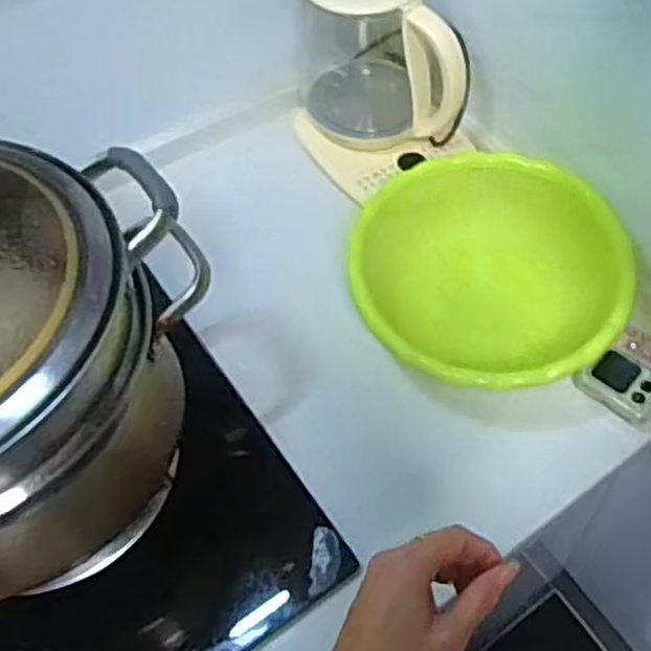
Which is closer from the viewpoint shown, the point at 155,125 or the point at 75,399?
the point at 75,399

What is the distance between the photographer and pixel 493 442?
28.44 inches

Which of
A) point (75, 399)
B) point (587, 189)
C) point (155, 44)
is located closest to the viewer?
point (75, 399)

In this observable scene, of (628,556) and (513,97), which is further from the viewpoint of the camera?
(628,556)

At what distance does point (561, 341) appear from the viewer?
2.474 ft

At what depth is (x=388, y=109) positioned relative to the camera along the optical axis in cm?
90.0

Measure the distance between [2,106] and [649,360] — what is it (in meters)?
0.69

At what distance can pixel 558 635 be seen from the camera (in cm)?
128.1

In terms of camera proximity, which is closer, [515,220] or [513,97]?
[515,220]

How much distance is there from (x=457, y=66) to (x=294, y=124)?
22.3cm

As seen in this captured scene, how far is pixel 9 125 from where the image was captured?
2.795ft

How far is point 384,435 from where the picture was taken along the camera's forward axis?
2.460 feet

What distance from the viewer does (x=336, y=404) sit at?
765 millimetres

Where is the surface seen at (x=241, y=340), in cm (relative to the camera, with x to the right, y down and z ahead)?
(-7.9, 1.6, 79.6)

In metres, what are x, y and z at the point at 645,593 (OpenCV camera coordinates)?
(0.533, 0.451, 1.183)

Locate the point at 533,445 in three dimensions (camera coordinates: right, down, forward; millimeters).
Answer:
(202, 116, 705)

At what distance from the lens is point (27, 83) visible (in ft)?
2.73

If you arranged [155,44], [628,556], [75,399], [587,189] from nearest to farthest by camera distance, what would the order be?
[75,399], [587,189], [155,44], [628,556]

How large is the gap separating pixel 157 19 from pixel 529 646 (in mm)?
1131

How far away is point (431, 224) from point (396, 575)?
44.4 cm

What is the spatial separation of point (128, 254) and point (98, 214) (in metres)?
0.03

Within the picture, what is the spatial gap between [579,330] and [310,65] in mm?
446

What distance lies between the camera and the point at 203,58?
87.0cm
